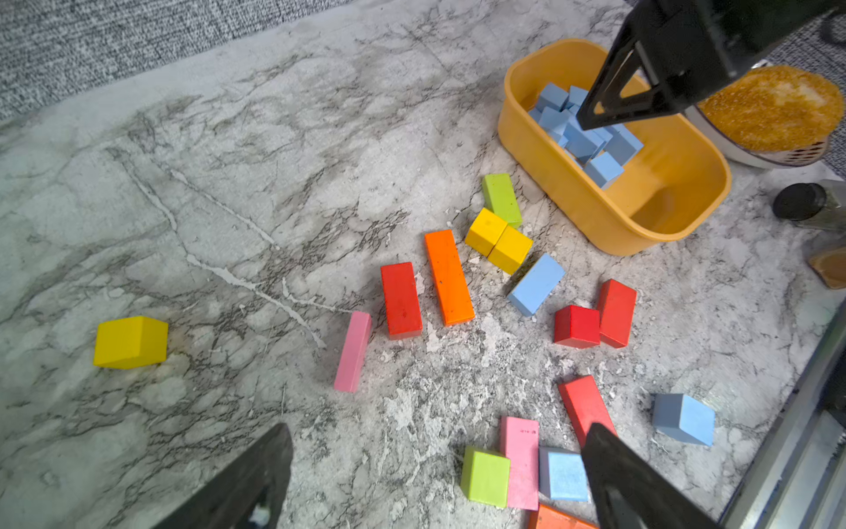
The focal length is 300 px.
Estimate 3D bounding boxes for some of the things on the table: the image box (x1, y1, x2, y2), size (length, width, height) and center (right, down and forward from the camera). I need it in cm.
- green block: [460, 446, 511, 508], [3.2, 3.1, 3.0], [4.5, 14.9, 22.4] cm
- yellow block: [93, 317, 168, 369], [3.4, 3.3, 2.9], [-22.1, 5.9, 23.5] cm
- pink block: [500, 417, 539, 510], [5.7, 2.9, 1.6], [7.6, 14.8, 23.6] cm
- red block: [554, 305, 600, 349], [3.2, 3.1, 2.9], [14.1, 5.6, 27.1] cm
- yellow block: [488, 226, 533, 274], [3.0, 2.9, 2.9], [8.4, -1.0, 29.3] cm
- yellow block: [465, 208, 508, 257], [3.1, 2.8, 3.0], [6.1, -2.7, 29.7] cm

